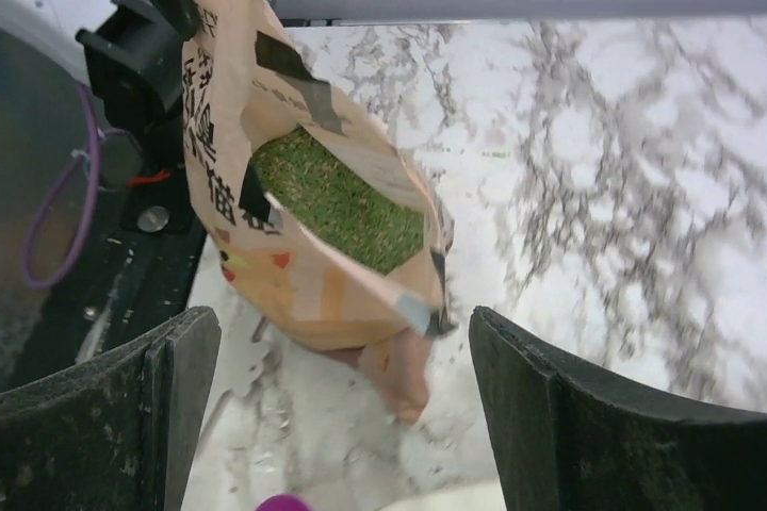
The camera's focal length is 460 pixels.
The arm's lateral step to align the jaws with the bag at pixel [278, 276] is 4.0 cm left.
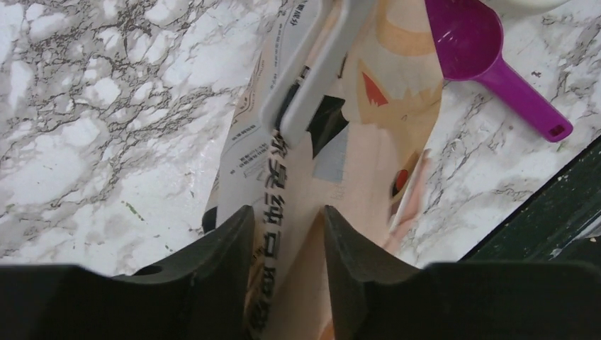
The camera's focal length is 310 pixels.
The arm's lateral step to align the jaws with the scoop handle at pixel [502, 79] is 17.0 cm right.
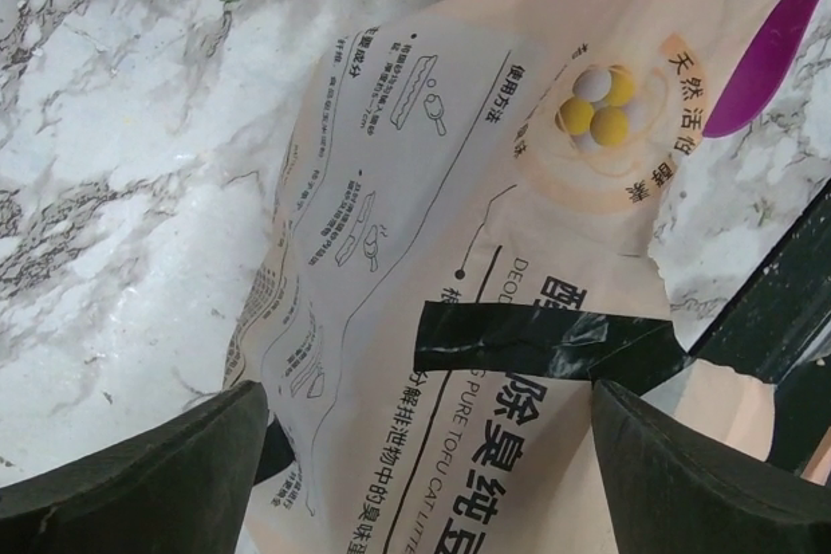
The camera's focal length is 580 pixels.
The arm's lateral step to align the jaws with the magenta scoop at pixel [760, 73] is 15.1 cm right.
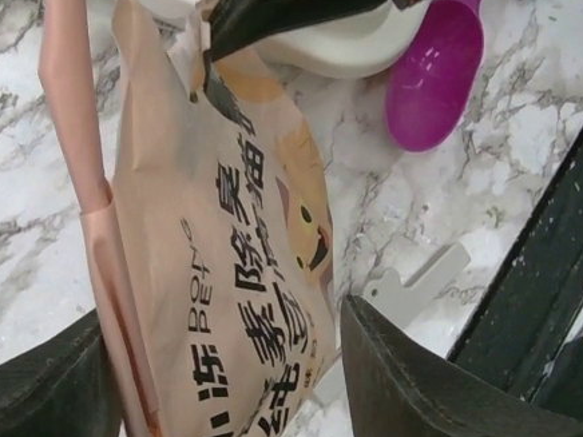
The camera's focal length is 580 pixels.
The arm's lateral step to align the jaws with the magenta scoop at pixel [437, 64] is 13.7 cm right.
